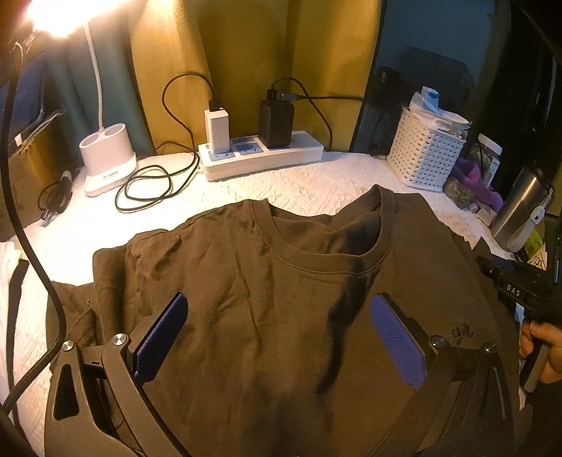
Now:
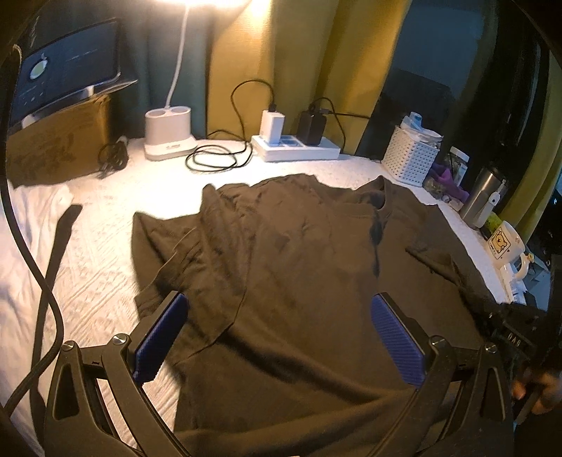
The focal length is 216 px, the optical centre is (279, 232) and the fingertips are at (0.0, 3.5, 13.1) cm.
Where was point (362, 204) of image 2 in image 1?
[330, 255]
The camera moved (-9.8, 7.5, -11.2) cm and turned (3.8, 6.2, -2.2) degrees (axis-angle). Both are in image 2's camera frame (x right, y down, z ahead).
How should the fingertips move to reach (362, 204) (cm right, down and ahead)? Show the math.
Match in image 1: (330, 255)
Lens distortion: small
Corrected for the turn = (330, 255) rotated by (-3.8, -6.2, 2.2) degrees = (305, 271)
Shift in y = 271 - 204 = 67 px
Pixels from centre = 271 - 232 = 39 px
Depth = (focal length * move down - pixels from centre * move ahead) / shift = (216 * 7.5 - 39 * (-11.2)) / 67 = (1620 - (-436.8)) / 67 = 2056.8 / 67 = 30.7 cm
Right of the camera ≈ 12.4 cm
Down from the camera ≈ -4.2 cm
From the fingertips = (right, down, depth) - fingertips = (12.4, -4.2, 30.7) - (0.0, 3.5, 13.1) = (12.4, -7.7, 17.6) cm
Would the fingertips close on that exact spot? no
